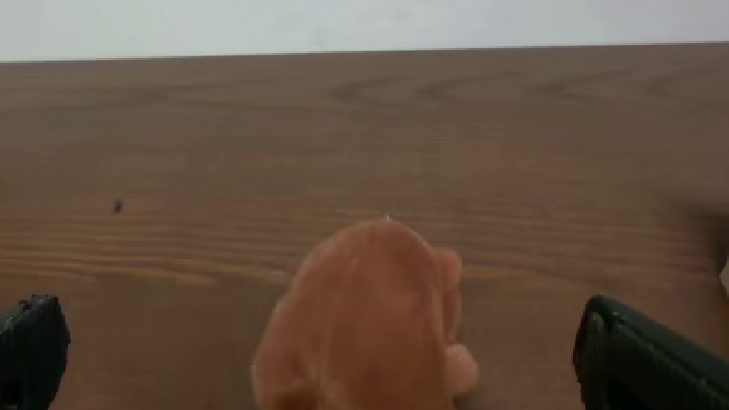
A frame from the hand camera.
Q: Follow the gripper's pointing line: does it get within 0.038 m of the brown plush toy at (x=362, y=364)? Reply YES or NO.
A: NO
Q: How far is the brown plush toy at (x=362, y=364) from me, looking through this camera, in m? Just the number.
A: 0.200
